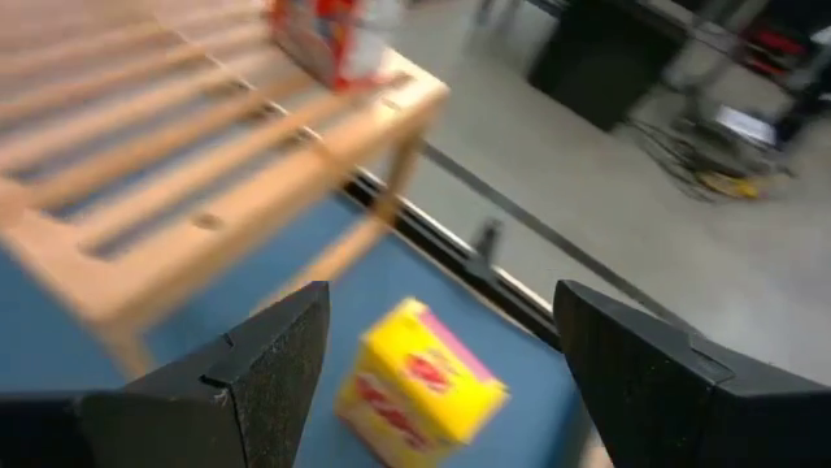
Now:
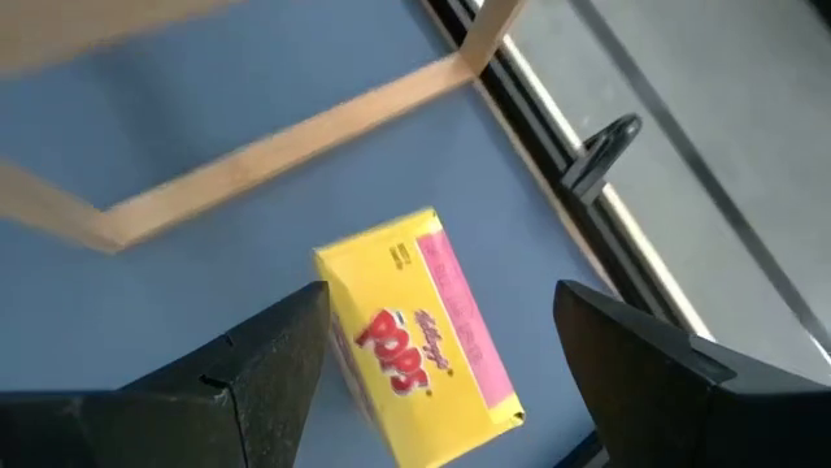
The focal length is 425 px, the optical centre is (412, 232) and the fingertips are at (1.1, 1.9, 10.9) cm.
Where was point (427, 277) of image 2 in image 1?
[428, 332]
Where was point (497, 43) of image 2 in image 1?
[400, 202]
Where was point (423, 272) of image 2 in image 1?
[424, 329]
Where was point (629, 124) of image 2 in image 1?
[495, 225]
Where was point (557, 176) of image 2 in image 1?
[465, 271]
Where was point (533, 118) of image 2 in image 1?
[436, 240]
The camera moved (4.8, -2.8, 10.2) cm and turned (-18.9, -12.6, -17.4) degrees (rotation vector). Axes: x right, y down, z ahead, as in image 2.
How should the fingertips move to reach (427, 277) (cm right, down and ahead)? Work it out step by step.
Match in image 1: (428, 332)
Lens distortion: small
Without the rotation = (428, 332) rotated by (18.9, 12.6, 17.4) degrees = (512, 207)
Disparity in x = 512 − 427 = 85 px
Pixels from centre = 512 − 412 = 100 px
Depth = (focal length × move right − pixels from centre × move ahead) / disparity = (425 × 4.8 − 100 × 10.2) / 85 = (2040 − 1020) / 85 = 1020 / 85 = 12.0 cm
Right of the camera = (x − centre x) × depth / focal length = (427 − 412) × 12.0 / 425 = 0.4 cm
Down from the camera = (y − centre y) × depth / focal length = (277 − 232) × 12.0 / 425 = 1.3 cm
Offset = (right, down, depth) − fingertips = (0.4, 1.3, 12.0) − (1.1, 1.9, 10.9) = (-0.7, -0.6, 1.1) cm
Between the fingers? maybe
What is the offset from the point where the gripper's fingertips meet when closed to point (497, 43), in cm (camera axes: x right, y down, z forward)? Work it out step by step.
Match in image 1: (400, 202)
Lens distortion: small
Without the rotation = (400, 202) rotated by (18.9, 12.6, 17.4) degrees = (530, 64)
Disparity in x = 530 − 497 = 33 px
Pixels from centre = 530 − 412 = 118 px
Depth = (focal length × move right − pixels from centre × move ahead) / disparity = (425 × 4.8 − 118 × 10.2) / 33 = (2040 − 1203.6) / 33 = 836.4 / 33 = 25.3 cm
Right of the camera = (x − centre x) × depth / focal length = (497 − 412) × 25.3 / 425 = 5.1 cm
Down from the camera = (y − centre y) × depth / focal length = (43 − 232) × 25.3 / 425 = -11.3 cm
Offset = (right, down, depth) − fingertips = (5.1, -11.3, 25.3) − (1.1, 1.9, 10.9) = (4.0, -13.2, 14.4) cm
Between the fingers? no
